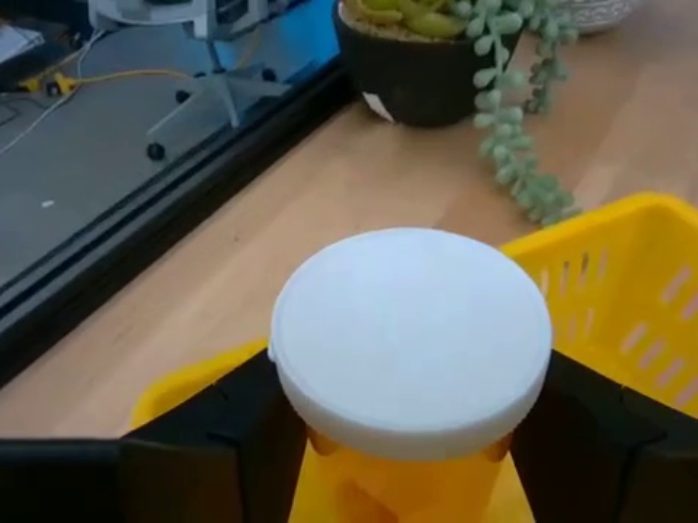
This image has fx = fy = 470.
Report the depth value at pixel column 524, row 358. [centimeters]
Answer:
6.5 centimeters
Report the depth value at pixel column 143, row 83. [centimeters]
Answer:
228.0 centimeters
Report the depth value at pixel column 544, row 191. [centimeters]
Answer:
21.1 centimeters
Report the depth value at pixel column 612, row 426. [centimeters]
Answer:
6.1 centimeters
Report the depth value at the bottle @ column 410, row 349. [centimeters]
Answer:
6.6 centimeters
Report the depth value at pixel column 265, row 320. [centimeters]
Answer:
18.6 centimeters
